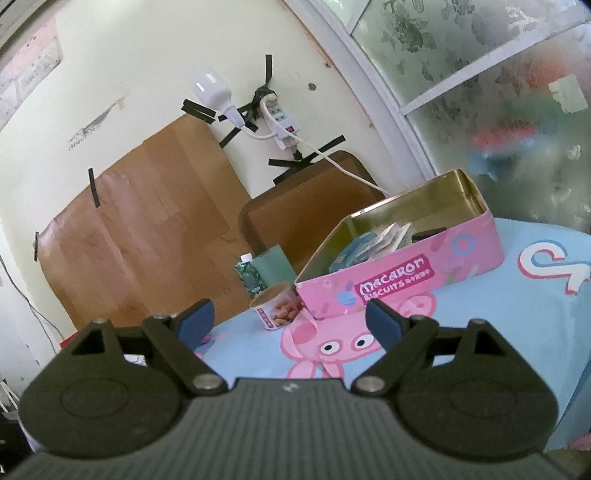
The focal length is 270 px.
Which lies at a shorter distance from the camera: the point at [107, 278] or the point at [334, 365]?
=> point at [334, 365]
Depth reading at the point at [154, 126] (inches)?
=> 26.0
Could you check which is nearer to the camera, the point at [472, 285] or the point at [186, 178]?
=> point at [472, 285]
From this vantage point, how far off is the point at [82, 276] (inches)?
=> 26.3
how far between the point at [107, 278] and the point at [154, 126]
Give it in inches.
=> 18.5
How far back from the lens is the point at [246, 11] (inches)?
=> 25.6
